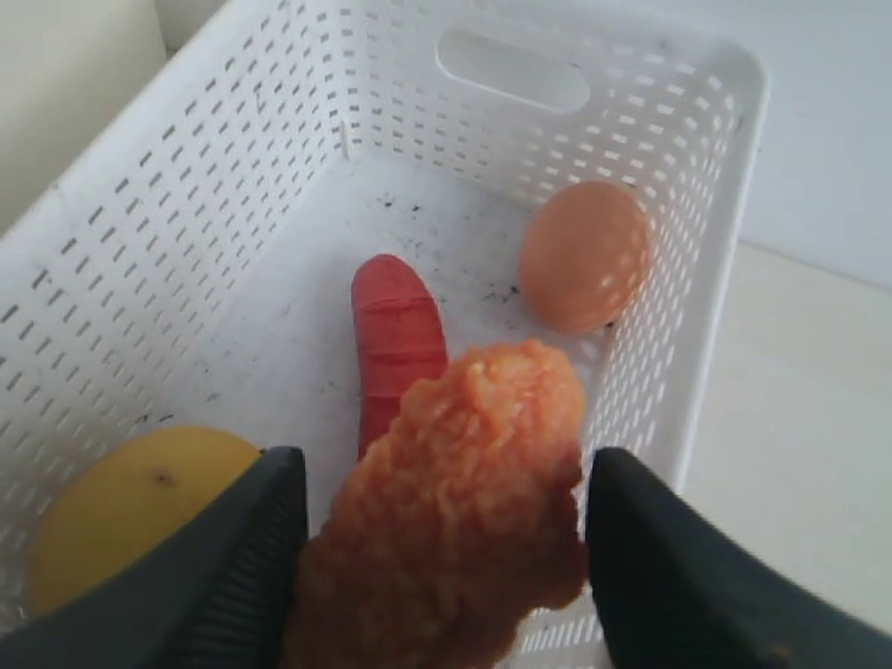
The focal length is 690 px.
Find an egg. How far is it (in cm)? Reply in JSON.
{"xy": [586, 255], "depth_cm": 21.3}
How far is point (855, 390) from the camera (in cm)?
23.8
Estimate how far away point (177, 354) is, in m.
0.217
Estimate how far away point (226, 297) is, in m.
0.233
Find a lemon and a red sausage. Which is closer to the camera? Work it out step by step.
Lemon: at (134, 508), depth ≈ 15.2 cm
Red sausage: at (393, 340), depth ≈ 20.9 cm
Depths: 15.2 < 20.9
Answer: lemon
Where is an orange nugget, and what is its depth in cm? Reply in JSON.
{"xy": [460, 516], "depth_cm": 9.2}
